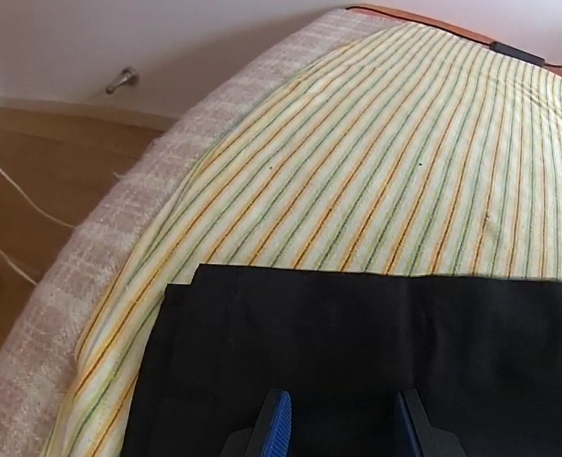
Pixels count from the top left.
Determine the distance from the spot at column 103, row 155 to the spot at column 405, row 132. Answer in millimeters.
roughly 729 millimeters
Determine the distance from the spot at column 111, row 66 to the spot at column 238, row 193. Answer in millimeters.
roughly 758 millimeters
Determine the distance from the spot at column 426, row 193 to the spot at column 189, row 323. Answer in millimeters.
roughly 126 millimeters
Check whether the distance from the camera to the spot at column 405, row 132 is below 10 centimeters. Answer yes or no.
no
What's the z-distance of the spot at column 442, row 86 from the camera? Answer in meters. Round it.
roughly 0.27 meters
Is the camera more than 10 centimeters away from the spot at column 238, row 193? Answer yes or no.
yes
